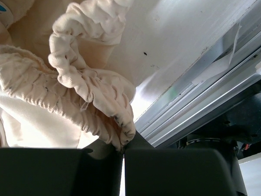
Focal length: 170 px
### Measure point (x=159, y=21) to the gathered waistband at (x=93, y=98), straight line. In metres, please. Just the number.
0.068

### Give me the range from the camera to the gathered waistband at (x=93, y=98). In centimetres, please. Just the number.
9.8

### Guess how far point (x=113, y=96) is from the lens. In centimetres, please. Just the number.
11.0

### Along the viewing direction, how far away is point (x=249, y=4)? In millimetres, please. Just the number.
100

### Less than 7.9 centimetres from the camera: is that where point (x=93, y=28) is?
no

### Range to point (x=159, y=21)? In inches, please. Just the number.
4.5

